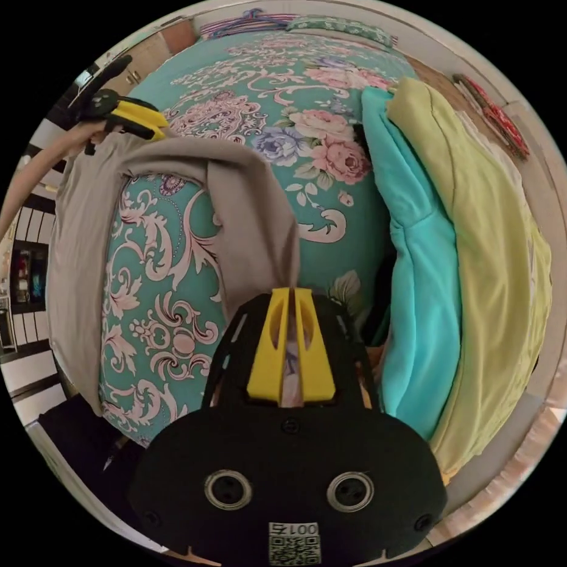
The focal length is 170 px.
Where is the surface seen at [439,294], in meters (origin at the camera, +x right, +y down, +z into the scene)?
(0.113, 0.006, 0.093)

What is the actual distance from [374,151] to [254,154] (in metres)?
0.139

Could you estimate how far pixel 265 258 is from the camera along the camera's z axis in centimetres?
18.4

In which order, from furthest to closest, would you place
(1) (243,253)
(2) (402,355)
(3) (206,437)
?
(1) (243,253), (2) (402,355), (3) (206,437)

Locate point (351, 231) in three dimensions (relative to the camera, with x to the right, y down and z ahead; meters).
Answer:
(0.079, -0.061, 0.185)

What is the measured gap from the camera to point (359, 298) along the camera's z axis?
18.2cm

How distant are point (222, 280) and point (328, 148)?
222 millimetres

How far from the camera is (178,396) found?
0.178m

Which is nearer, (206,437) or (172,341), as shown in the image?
(206,437)

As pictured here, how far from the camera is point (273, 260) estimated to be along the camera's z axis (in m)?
0.183

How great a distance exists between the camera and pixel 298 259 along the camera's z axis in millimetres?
175

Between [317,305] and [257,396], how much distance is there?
0.061 metres

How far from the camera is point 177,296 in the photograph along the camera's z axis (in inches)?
7.44

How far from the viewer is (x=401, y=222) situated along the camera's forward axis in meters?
0.128

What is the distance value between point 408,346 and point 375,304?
9.3 cm

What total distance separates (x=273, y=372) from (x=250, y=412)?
0.021m

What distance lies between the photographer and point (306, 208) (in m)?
0.188

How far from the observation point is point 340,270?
0.184 meters

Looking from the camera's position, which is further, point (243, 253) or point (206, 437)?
point (243, 253)

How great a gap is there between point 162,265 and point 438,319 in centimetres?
29.0

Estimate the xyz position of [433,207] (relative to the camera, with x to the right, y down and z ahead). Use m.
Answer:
(0.137, -0.072, 0.112)

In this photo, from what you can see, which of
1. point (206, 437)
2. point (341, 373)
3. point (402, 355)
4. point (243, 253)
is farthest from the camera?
point (243, 253)
